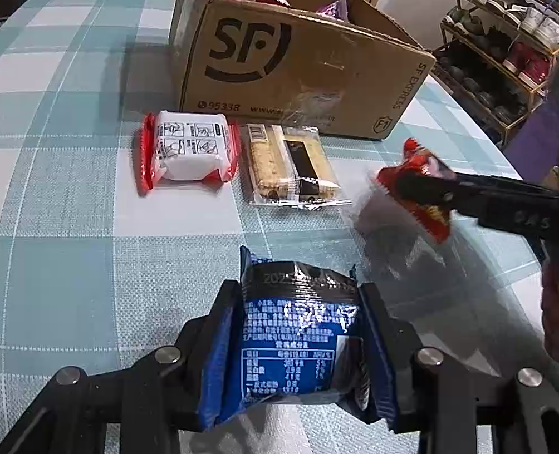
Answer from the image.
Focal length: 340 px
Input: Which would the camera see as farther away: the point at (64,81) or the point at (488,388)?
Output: The point at (64,81)
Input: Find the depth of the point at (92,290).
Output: 6.0 inches
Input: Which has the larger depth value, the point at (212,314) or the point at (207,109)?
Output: The point at (207,109)
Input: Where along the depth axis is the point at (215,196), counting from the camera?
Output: 8.5 inches
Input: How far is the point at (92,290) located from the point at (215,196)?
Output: 3.9 inches
